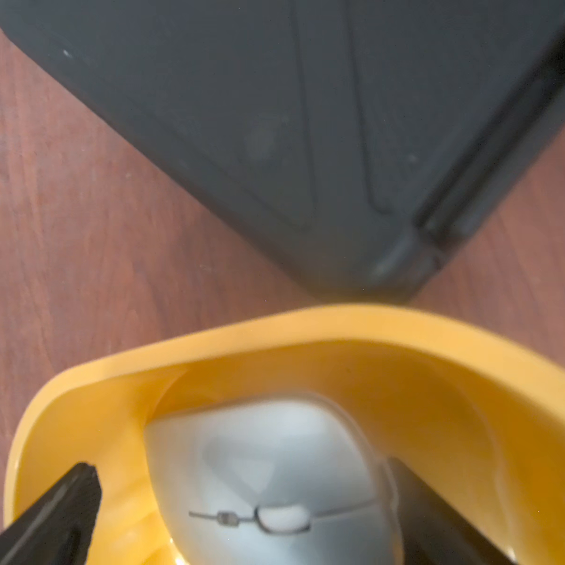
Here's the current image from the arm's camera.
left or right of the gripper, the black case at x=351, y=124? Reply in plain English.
I'm going with right.
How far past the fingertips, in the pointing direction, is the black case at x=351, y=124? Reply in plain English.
That'd be 0.8 cm.
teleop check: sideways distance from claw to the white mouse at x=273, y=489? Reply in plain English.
Just about 0.9 cm to the right.
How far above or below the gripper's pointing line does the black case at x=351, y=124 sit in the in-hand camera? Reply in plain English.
Roughly 8.7 cm up.
